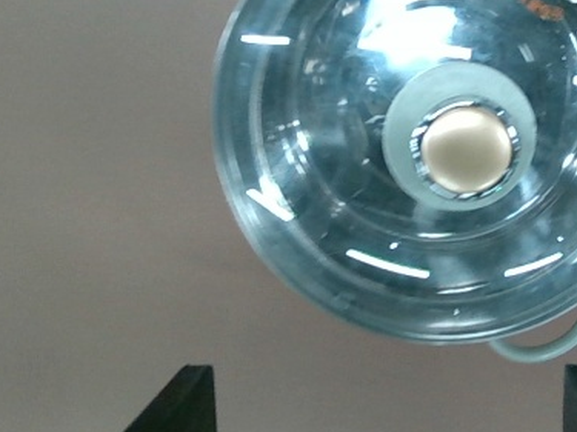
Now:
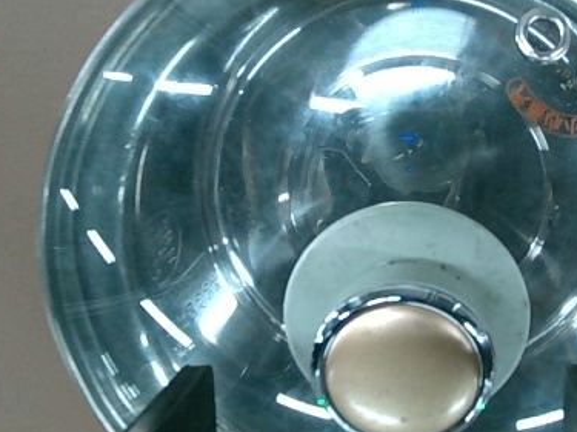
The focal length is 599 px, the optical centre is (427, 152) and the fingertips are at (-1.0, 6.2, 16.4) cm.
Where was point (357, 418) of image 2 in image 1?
[441, 178]
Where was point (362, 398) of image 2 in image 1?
[445, 165]
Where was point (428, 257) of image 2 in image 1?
[475, 93]
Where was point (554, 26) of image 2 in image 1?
out of view
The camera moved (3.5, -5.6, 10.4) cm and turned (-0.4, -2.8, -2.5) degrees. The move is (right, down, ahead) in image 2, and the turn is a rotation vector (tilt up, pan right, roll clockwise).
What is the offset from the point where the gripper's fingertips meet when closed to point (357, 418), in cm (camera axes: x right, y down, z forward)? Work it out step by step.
Same point in image 1: (441, 178)
Lens distortion: small
Without the rotation = (441, 178) rotated by (0.4, 2.8, 2.5) degrees = (469, 175)
Disparity in y = 175 - 418 = -243 px
Pixels from centre = 175 - 152 = 23 px
Depth = (focal length × move down - pixels from centre × move ahead) / disparity = (599 × (-5.6) - 23 × 10.4) / (-243) = (-3354.4 - 239.2) / (-243) = -3593.6 / (-243) = 14.8 cm
Right of the camera = (x - centre x) × depth / focal length = (357 - 427) × 14.8 / 599 = -1.7 cm
Down from the camera = (y - centre y) × depth / focal length = (418 - 152) × 14.8 / 599 = 6.6 cm
From the fingertips = (right, down, depth) - fingertips = (-1.7, 6.6, 14.8) - (-1.0, 6.2, 16.4) = (-0.7, 0.4, -1.6) cm
Between the fingers? yes
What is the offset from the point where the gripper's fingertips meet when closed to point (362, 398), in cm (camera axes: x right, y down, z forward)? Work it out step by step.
Same point in image 1: (445, 165)
Lens distortion: small
Without the rotation = (445, 165) rotated by (0.4, 2.8, 2.5) degrees = (474, 162)
Disparity in y = 162 - 398 = -236 px
Pixels from centre = 162 - 152 = 10 px
Depth = (focal length × move down - pixels from centre × move ahead) / disparity = (599 × (-5.6) - 10 × 10.4) / (-236) = (-3354.4 - 104) / (-236) = -3458.4 / (-236) = 14.7 cm
Right of the camera = (x - centre x) × depth / focal length = (362 - 427) × 14.7 / 599 = -1.6 cm
Down from the camera = (y - centre y) × depth / focal length = (398 - 152) × 14.7 / 599 = 6.0 cm
From the fingertips = (right, down, depth) - fingertips = (-1.6, 6.0, 14.7) - (-1.0, 6.2, 16.4) = (-0.6, -0.2, -1.7) cm
Between the fingers? yes
